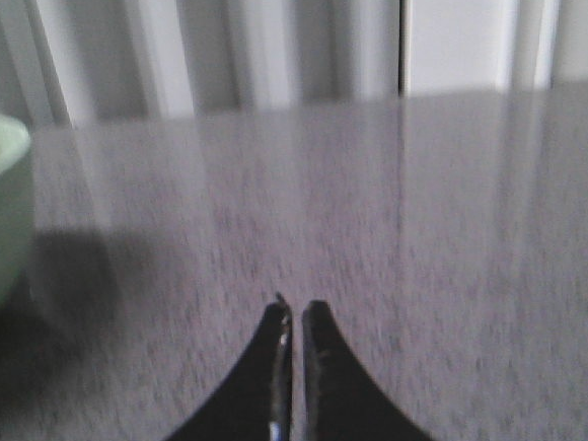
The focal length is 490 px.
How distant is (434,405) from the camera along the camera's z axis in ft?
0.646

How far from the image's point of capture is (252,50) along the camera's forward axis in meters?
0.636

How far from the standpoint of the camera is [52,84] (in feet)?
2.105

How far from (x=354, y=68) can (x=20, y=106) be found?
1.458ft

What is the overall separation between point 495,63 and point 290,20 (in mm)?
264

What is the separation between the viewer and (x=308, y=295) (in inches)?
10.52

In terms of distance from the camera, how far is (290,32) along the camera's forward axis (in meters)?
0.606

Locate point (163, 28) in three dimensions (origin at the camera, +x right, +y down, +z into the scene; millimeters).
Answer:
(-159, -235, 602)

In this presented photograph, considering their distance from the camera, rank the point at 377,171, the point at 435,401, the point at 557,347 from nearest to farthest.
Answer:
the point at 435,401 < the point at 557,347 < the point at 377,171

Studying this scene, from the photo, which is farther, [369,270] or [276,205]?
[276,205]

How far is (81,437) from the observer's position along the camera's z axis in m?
0.197

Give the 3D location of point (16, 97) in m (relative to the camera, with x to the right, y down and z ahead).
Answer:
(-0.366, -0.162, 0.652)

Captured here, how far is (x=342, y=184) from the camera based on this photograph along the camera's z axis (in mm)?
399

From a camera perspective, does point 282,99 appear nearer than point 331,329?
No

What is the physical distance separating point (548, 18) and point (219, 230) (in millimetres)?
506

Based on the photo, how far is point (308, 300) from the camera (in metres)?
0.263

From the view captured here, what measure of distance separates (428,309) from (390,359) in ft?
0.133

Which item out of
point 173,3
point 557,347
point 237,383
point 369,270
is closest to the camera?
point 237,383

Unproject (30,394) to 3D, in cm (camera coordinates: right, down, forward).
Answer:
(-11.4, 7.5, 21.9)

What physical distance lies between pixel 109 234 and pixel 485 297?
24.8 centimetres

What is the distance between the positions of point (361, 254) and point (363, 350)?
0.083 metres

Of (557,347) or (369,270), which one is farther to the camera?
(369,270)

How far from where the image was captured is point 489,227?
318 mm
